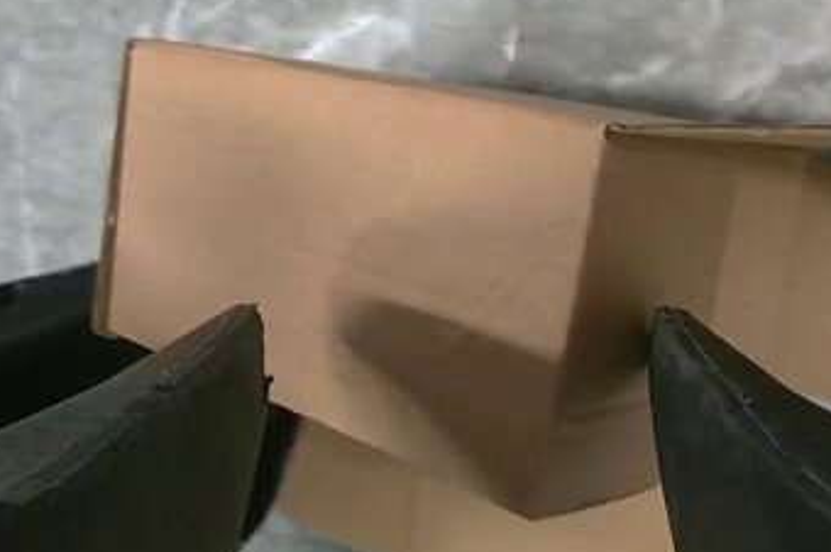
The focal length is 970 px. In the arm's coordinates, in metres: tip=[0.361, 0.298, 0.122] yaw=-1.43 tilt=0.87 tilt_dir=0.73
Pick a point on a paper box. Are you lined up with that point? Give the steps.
Paper box: at (455, 255)
Going straight down, the gripper lands at: (458, 329)
Gap right in the picture ≈ -0.001 m
Gap up in the picture ≈ 0.011 m
Picture right, in the arm's axes = (cos(yaw), sin(yaw)) = (cos(-1.43), sin(-1.43)) = (0.140, -0.990)
Picture up, in the arm's axes = (-sin(yaw), cos(yaw)) = (0.990, 0.140)
Move = gap right × picture right + gap up × picture up = -0.001 × (0.140, -0.990) + 0.011 × (0.990, 0.140) = (0.011, 0.003) m
Goal = tip + move = (0.361, 0.298) + (0.011, 0.003) = (0.372, 0.301) m
Length of the move = √(0.011² + 0.003²) = 0.011 m
Lined up (within 0.02 m)? 0.011 < 0.02, so yes
